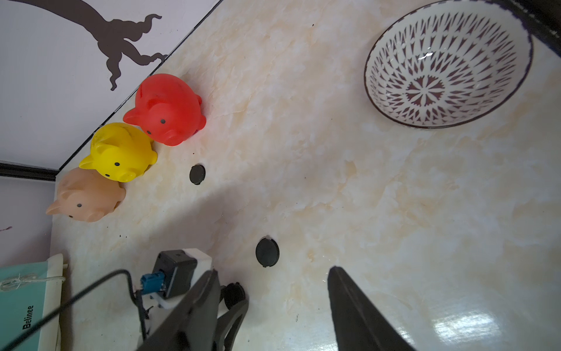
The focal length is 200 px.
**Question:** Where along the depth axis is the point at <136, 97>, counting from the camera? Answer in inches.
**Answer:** About 13.2 in from the camera.

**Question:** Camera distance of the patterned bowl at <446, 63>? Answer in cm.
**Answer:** Maybe 20.6 cm.

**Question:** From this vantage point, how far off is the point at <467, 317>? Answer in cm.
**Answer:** The depth is 18.3 cm.

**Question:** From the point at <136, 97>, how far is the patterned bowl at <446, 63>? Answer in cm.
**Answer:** ~43.5 cm

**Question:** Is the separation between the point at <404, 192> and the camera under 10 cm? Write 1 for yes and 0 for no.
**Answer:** 0

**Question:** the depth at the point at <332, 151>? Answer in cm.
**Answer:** Depth: 26.8 cm.

